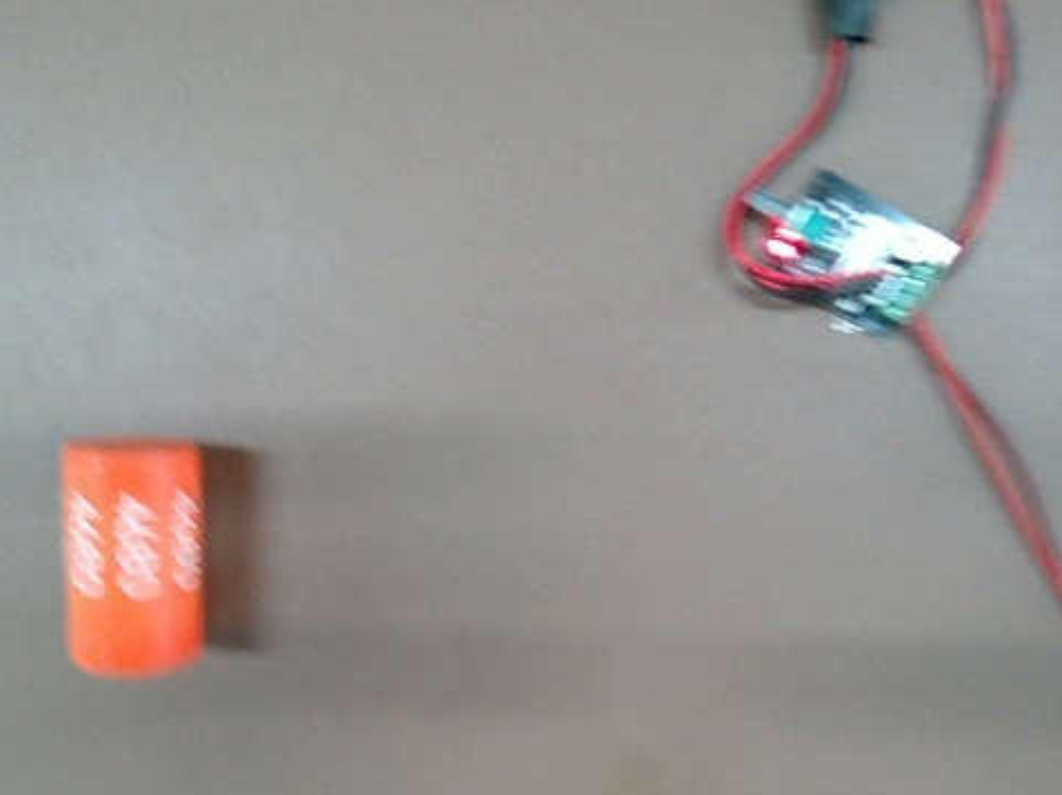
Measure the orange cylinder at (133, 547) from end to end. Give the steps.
Actual span ~ 8.4 cm
Endpoints: (132, 440), (135, 675)
Apparent span = sqrt((135 - 132)**2 + (675 - 440)**2) = 235 px
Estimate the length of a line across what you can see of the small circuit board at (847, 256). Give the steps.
Actual span ~ 6.3 cm
Endpoints: (753, 204), (926, 301)
Apparent span = sqrt((926 - 753)**2 + (301 - 204)**2) = 198 px
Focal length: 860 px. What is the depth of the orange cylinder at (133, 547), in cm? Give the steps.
Distance = focal length * actual span / apparent span = 860 * 8.4 / 235 = 30.7 cm
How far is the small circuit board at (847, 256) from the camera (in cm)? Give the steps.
Distance = focal length * actual span / apparent span = 860 * 6.3 / 198 = 27.4 cm
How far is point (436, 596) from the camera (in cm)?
32.5
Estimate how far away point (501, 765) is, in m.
0.333
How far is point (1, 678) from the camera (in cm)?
36.0
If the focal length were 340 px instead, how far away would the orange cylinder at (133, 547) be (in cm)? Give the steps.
Distance = focal length * actual span / apparent span = 340 * 8.4 / 235 = 12.2 cm
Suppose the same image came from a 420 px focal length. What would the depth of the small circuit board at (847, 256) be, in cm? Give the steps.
Distance = focal length * actual span / apparent span = 420 * 6.3 / 198 = 13.4 cm
